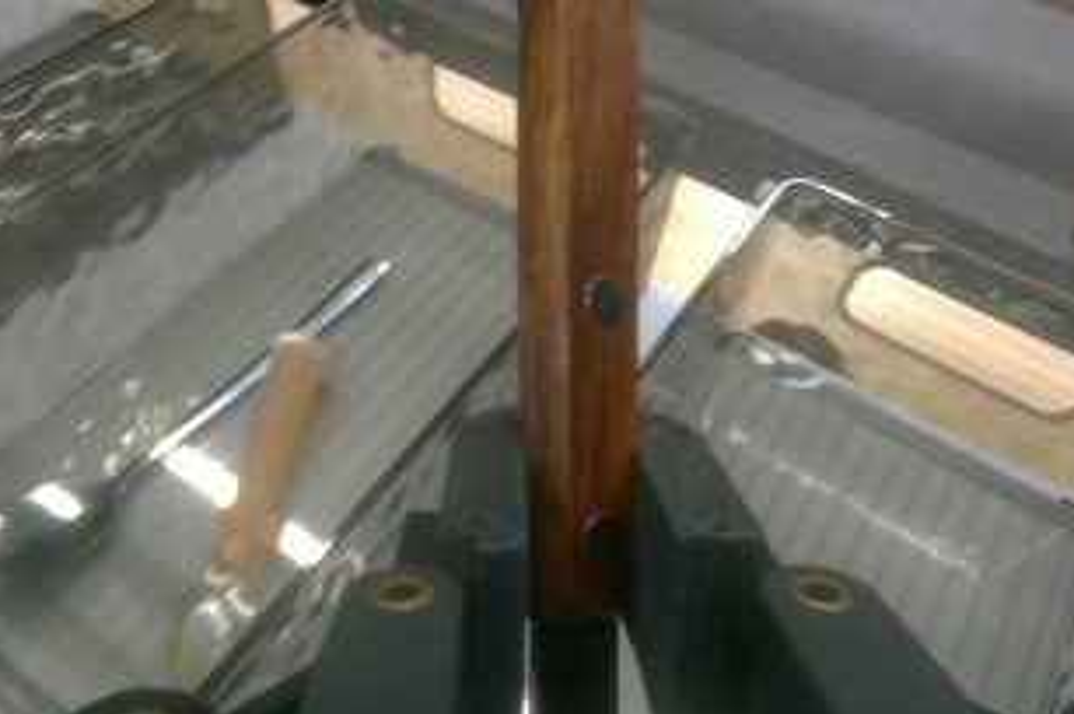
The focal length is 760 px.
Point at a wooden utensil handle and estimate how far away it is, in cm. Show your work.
Position in the image: (578, 96)
Edges: (523, 309), (634, 309)
Size in pixels = 634 - 523 = 111 px
Physical size: about 1.3 cm
Distance from the camera = focal length * physical size / size in pixels = 760 * 1.3 / 111 = 8.9 cm
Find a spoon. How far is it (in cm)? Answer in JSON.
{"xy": [43, 526], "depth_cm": 23.2}
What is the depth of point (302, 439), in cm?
26.4
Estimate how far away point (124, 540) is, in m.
0.25
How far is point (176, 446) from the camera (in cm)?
26.9
